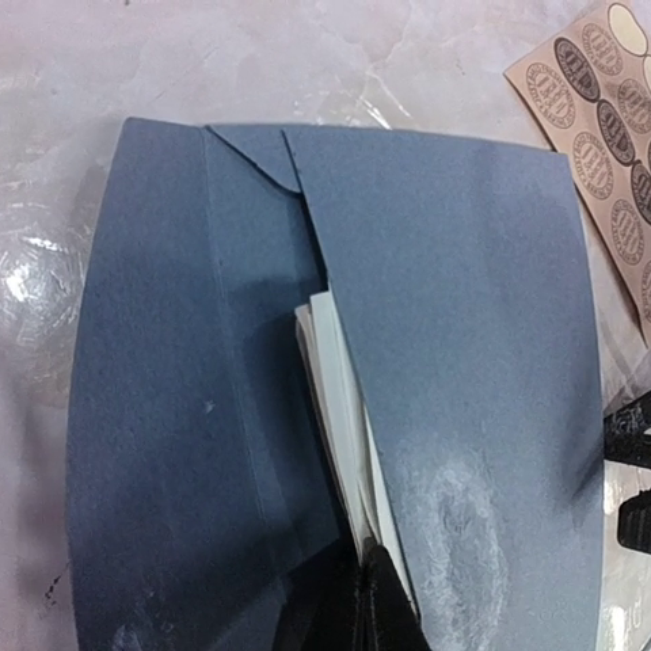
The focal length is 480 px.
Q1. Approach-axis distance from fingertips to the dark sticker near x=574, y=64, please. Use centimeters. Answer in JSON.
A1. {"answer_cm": 11}

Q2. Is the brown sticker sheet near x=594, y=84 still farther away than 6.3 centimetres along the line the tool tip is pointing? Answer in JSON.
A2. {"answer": true}

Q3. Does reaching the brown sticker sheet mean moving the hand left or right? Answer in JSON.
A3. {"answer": "right"}

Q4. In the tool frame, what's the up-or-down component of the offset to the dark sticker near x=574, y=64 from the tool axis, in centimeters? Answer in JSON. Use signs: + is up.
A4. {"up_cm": 11}

